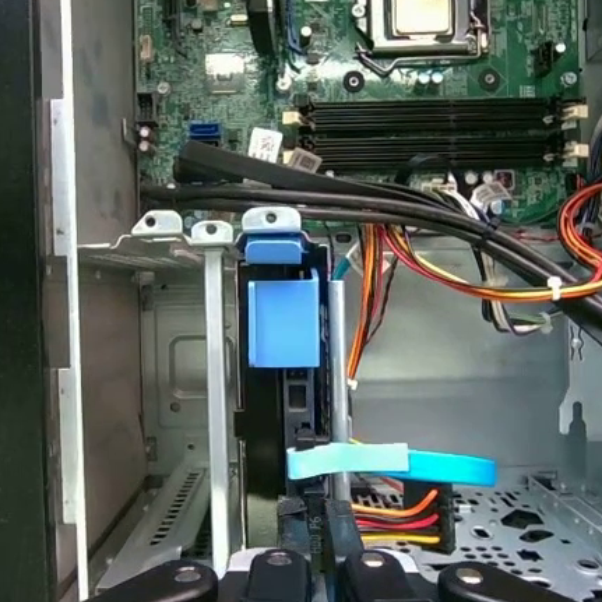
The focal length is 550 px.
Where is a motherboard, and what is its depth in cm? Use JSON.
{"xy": [363, 67], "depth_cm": 30.3}
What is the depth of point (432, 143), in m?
0.30
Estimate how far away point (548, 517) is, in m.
0.27
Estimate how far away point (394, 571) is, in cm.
10.5
